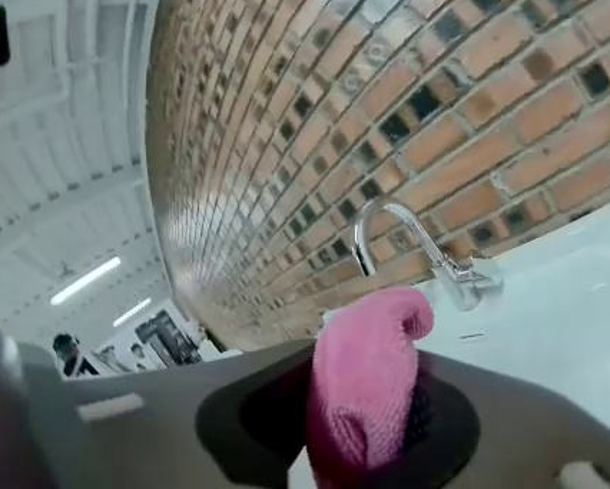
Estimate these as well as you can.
If I drew a straight line from the point at x=152, y=139 to the point at x=182, y=191, how long would it be?
(a) 79 centimeters (b) 50 centimeters
b
Depth of the point at x=324, y=316 from the viewer?
(a) 38 centimeters (b) 77 centimeters (c) 154 centimeters
b
i need the depth for the point at x=152, y=139
(a) 77 centimeters (b) 125 centimeters
b
Is the point at x=404, y=217 further away from the camera than the point at x=244, y=40?
(a) Yes (b) No
b
Please tell me the depth of the point at x=182, y=191 as seen from the camera.
(a) 63 centimeters (b) 119 centimeters
b
